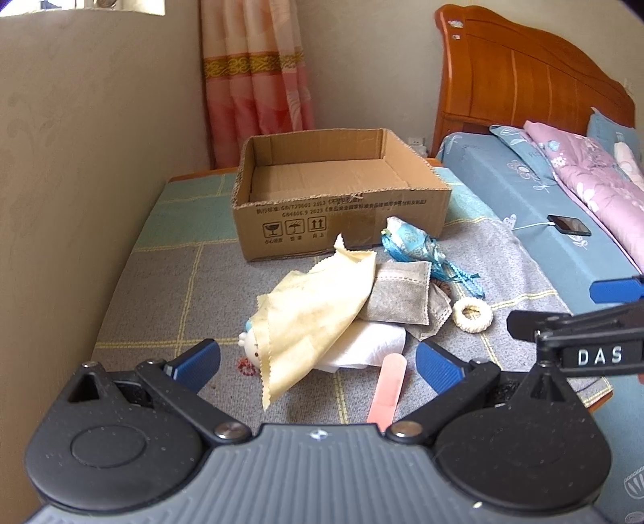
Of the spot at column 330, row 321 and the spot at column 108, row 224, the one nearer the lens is the spot at column 330, row 321.
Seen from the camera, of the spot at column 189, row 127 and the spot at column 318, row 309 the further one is the spot at column 189, row 127.
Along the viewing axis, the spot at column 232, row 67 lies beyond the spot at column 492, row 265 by 35.6 cm.
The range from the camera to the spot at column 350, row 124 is 122.9 cm.
